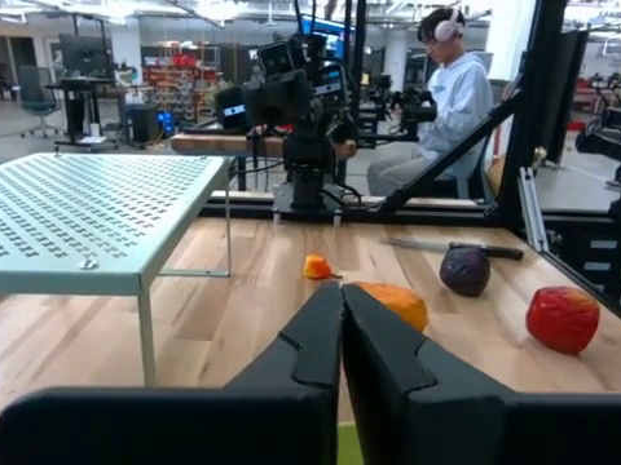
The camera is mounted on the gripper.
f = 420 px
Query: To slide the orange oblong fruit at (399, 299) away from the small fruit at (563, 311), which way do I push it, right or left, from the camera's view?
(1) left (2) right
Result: (1) left
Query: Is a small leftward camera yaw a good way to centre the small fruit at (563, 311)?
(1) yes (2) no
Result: (2) no
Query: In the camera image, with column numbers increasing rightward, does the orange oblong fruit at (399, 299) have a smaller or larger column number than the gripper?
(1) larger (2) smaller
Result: (1) larger
